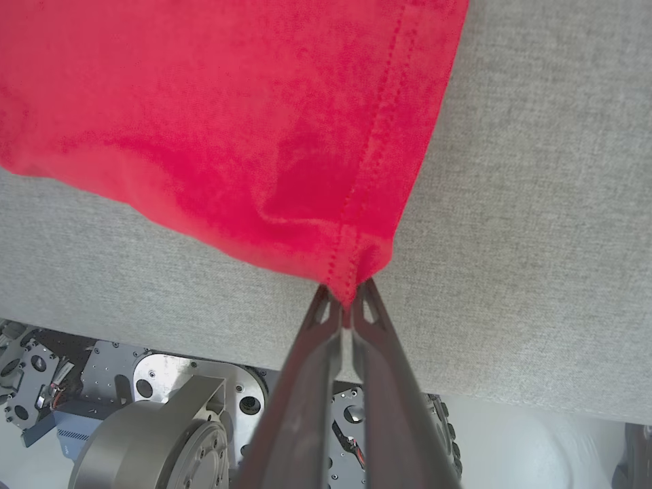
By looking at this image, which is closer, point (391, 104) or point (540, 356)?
point (391, 104)

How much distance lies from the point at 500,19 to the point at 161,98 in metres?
0.109

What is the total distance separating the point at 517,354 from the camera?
12.1 cm

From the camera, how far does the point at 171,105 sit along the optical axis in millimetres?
114

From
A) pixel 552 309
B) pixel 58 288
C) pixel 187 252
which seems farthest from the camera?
pixel 58 288

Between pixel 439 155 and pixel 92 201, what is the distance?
140 mm

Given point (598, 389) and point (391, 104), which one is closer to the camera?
point (391, 104)

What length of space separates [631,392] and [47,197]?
0.258 metres

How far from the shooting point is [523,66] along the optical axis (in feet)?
0.304

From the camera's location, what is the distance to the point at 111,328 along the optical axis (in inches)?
6.78

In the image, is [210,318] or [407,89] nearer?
[407,89]

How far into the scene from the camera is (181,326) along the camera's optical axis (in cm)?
16.1

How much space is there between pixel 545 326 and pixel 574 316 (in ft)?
0.034

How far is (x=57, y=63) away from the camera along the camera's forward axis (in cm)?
11.8

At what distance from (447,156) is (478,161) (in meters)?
0.010

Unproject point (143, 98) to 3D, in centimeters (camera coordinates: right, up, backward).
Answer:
(-6.1, 4.9, -11.6)

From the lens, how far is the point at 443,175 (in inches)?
4.16

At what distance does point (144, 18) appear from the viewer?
0.354 feet

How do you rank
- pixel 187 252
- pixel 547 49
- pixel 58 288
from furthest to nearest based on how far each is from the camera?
pixel 58 288, pixel 187 252, pixel 547 49

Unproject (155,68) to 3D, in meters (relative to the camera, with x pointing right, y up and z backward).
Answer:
(-0.055, 0.057, -0.111)

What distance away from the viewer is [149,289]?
6.09 inches

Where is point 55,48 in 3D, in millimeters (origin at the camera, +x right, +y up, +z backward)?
(-92, 67, -116)

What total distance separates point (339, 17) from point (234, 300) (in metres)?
0.113
